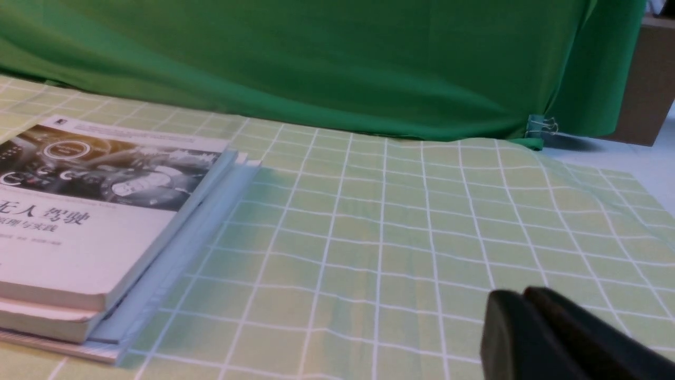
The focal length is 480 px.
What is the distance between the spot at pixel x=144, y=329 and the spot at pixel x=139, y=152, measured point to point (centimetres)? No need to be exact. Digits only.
18
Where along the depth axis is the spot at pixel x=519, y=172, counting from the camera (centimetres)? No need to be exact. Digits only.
53
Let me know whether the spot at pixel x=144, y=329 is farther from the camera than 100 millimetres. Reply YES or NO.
YES
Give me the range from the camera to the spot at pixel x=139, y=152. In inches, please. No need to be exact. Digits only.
17
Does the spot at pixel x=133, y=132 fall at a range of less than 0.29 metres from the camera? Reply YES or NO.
NO
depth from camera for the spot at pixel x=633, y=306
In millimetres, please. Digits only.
362
